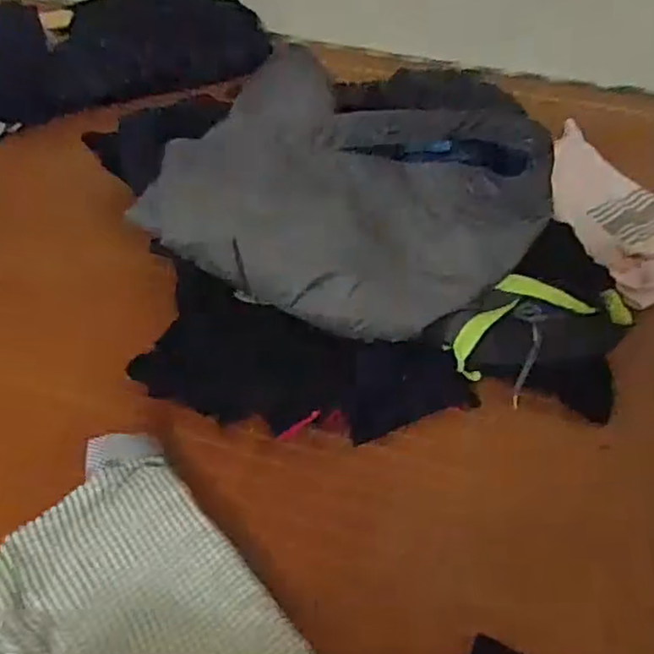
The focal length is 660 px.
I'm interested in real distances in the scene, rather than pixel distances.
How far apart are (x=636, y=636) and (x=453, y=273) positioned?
0.438 m

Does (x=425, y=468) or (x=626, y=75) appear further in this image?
(x=626, y=75)

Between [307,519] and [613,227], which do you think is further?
[613,227]

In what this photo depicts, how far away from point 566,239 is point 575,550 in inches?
21.33

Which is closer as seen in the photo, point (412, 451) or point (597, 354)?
point (412, 451)

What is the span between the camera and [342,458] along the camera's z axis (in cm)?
76.9

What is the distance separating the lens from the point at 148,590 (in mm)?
633

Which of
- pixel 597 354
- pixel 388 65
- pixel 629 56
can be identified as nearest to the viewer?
pixel 597 354

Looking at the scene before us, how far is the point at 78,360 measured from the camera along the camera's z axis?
3.371 ft

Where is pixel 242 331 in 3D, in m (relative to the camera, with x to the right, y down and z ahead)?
(-0.105, 0.006, 0.816)

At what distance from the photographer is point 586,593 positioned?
648 mm

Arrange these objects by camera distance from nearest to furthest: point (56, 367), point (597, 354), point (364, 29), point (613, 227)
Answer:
1. point (597, 354)
2. point (56, 367)
3. point (613, 227)
4. point (364, 29)

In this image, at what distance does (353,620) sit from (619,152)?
3.601ft

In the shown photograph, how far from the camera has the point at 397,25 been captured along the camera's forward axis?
6.936 ft

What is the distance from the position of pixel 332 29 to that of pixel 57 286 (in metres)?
1.460

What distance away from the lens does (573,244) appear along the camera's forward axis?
1038mm

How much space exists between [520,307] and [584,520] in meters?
0.276

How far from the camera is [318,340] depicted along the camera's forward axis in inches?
32.31

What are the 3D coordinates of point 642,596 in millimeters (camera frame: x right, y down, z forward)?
(306, 262, 642)

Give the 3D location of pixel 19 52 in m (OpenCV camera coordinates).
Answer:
(-0.628, -0.561, 1.354)

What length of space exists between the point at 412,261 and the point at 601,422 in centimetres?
30.5

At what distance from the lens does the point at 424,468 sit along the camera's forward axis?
753mm

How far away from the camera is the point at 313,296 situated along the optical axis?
82.2 cm
